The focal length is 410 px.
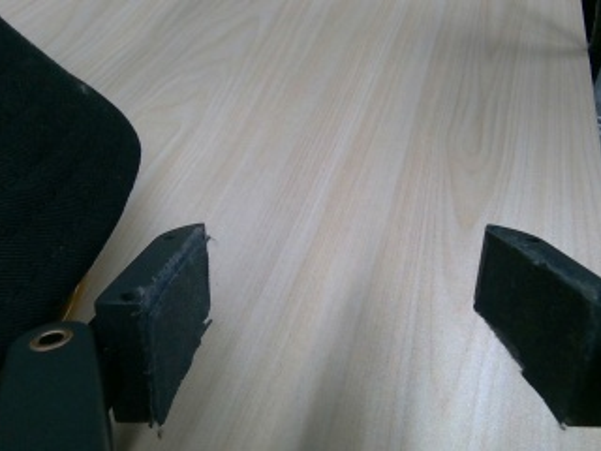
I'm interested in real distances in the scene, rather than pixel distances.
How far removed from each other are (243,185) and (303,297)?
6.8 centimetres

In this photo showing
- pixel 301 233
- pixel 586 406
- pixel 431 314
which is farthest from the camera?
pixel 301 233

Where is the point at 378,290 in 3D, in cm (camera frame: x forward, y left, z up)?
(17.3, -3.3, -2.8)

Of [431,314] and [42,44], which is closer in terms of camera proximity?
[431,314]

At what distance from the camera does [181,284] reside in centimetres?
8.3

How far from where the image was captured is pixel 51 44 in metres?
0.273

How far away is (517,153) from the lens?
22.4 cm

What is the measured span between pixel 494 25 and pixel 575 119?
0.363ft

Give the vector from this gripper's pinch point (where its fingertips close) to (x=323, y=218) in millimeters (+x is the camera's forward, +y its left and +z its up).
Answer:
(81, 1, 10)

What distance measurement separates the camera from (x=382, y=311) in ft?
0.548

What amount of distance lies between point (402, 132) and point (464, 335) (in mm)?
120

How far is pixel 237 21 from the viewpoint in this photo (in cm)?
29.7

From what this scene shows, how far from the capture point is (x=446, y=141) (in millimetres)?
227

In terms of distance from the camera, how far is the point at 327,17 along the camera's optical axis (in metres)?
0.304

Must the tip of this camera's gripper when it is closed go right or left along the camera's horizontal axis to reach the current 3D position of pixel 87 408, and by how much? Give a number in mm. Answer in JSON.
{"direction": "left", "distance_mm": 39}

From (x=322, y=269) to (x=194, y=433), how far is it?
0.079 metres

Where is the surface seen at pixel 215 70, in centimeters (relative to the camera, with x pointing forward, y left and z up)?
(26.0, 5.5, 9.9)

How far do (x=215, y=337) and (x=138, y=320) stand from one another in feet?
0.314

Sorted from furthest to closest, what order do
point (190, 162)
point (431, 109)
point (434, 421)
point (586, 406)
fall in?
point (431, 109) → point (190, 162) → point (434, 421) → point (586, 406)

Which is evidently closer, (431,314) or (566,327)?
(566,327)

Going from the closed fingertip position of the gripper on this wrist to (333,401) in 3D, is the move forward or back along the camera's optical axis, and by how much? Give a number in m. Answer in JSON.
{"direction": "forward", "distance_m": 0.034}

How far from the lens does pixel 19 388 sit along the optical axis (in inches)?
2.16

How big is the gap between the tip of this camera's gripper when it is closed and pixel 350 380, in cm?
6.4

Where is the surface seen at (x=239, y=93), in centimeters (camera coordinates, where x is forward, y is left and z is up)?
(24.8, 3.7, 8.1)

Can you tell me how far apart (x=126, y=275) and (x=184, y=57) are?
231mm

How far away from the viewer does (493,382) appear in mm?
151

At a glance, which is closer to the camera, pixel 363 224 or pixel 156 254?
pixel 156 254
